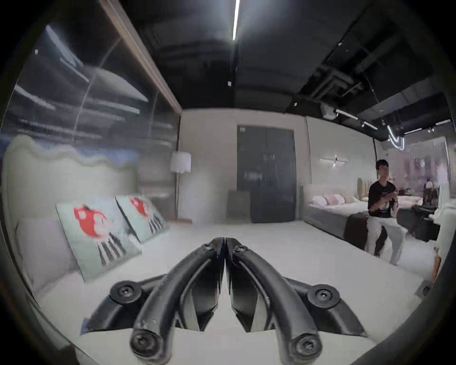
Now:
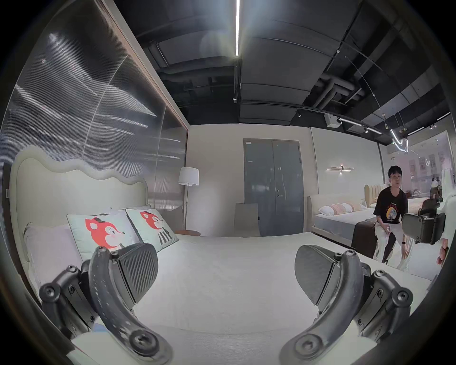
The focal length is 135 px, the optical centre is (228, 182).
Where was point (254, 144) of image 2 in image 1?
[248, 131]
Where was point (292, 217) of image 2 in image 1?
[284, 206]
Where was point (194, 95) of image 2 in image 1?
[188, 80]
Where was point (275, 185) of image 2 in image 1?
[268, 173]
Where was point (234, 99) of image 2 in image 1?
[229, 84]
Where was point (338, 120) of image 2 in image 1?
[335, 111]
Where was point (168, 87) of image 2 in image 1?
[161, 70]
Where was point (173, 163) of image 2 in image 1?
[165, 149]
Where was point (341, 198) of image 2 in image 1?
[334, 189]
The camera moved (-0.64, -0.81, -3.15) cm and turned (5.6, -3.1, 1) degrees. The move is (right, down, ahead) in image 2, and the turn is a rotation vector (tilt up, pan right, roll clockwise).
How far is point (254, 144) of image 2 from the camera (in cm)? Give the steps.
In image 1: (248, 131)
Lens distortion: small
Corrected for the turn = (248, 131) rotated by (-5.6, 3.1, -1) degrees = (254, 145)
Disparity in y = 145 - 144 = 1 px, too small to triangulate
Depth by eye ≈ 309.6 cm
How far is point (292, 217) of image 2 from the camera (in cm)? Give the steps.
In image 1: (284, 206)
Lens distortion: too large to triangulate
Depth by eye ≈ 286.5 cm
